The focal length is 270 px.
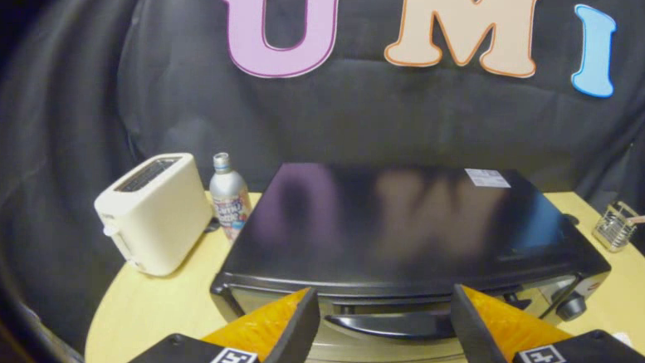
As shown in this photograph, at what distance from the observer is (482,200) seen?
0.794 feet

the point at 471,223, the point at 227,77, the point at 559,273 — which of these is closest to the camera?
the point at 559,273

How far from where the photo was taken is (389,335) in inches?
5.23

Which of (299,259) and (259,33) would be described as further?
(259,33)

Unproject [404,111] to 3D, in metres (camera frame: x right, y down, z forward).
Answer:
(0.170, -0.173, 0.546)

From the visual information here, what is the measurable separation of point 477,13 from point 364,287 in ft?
1.973

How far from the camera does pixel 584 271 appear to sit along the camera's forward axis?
12.8 cm

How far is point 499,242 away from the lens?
181 mm

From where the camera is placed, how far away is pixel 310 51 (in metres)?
0.512

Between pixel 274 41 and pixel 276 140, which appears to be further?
pixel 276 140

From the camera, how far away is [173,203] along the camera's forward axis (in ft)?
1.397

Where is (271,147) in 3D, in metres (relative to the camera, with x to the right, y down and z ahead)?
(-0.126, -0.092, 0.644)

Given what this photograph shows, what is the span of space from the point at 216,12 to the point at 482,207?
69.6cm

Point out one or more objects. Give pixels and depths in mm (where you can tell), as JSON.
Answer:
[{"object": "metal bottle", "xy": [229, 195], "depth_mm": 412}, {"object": "wire basket", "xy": [617, 225]}, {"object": "black toaster oven", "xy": [401, 225], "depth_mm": 215}, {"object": "cream toaster", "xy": [153, 211]}, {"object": "door handle", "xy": [388, 325], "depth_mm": 139}]

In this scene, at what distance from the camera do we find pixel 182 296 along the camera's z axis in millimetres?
364

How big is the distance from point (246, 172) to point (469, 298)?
645 mm

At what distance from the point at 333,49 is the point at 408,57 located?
6.08 inches

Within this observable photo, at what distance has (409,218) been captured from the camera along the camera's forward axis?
0.224 m
